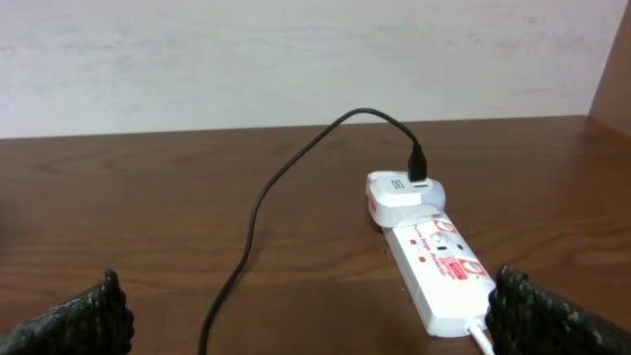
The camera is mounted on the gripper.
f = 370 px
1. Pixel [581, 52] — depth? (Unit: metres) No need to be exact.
0.61 m
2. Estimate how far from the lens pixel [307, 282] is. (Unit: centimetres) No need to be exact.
32 cm
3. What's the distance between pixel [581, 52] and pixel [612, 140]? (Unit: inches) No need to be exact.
6 in
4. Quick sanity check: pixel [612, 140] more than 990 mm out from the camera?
No
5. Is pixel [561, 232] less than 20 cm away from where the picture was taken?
No
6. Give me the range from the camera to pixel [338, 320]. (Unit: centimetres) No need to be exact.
29 cm
